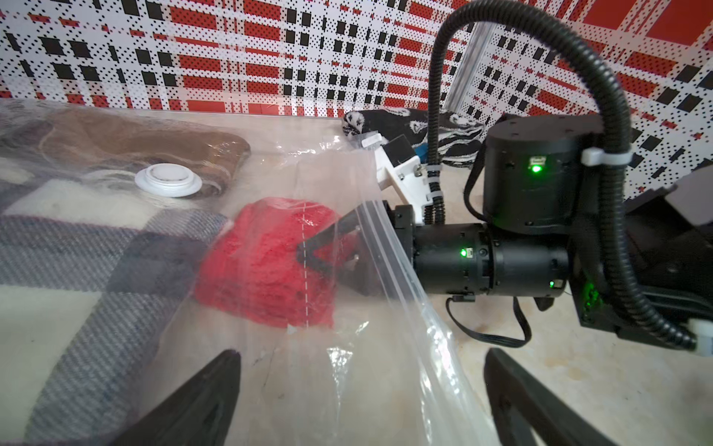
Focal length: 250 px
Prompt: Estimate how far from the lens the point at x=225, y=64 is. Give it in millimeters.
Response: 504 millimeters

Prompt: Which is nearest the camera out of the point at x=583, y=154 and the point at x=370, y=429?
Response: the point at x=583, y=154

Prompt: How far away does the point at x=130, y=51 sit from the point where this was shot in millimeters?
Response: 428 millimeters

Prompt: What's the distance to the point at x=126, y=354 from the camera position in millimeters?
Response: 147 millimeters

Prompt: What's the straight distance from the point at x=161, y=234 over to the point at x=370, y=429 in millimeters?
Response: 209 millimeters

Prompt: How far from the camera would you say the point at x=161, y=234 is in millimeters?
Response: 186 millimeters

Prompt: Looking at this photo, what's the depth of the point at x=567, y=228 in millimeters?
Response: 146 millimeters

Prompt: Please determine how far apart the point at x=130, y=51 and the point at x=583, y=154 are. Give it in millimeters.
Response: 636 millimeters

